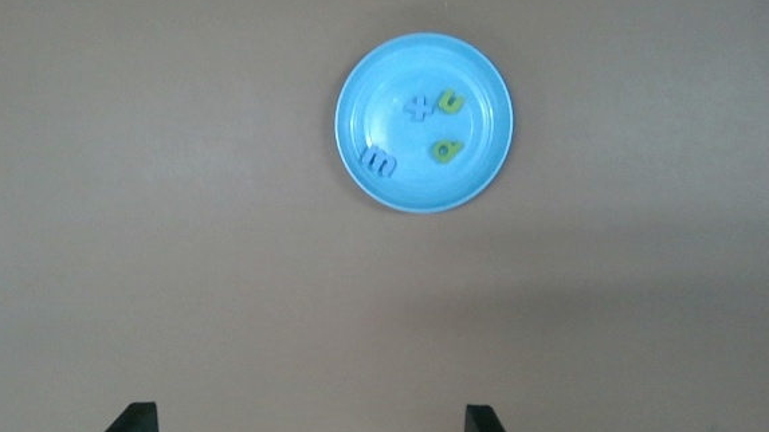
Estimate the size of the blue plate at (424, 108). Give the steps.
True size ≈ 20.0 cm
Edges: (424, 34), (424, 212)
Apparent size = 212 - 34 = 178 px
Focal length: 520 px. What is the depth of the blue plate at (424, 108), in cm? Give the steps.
Distance = focal length × true size / apparent size = 520 × 20.0 / 178 = 58.4 cm
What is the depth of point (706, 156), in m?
0.591
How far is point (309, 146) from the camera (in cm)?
62.3
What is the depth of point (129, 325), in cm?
66.3
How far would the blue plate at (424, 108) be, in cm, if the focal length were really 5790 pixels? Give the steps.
Distance = focal length × true size / apparent size = 5790 × 20.0 / 178 = 650.6 cm
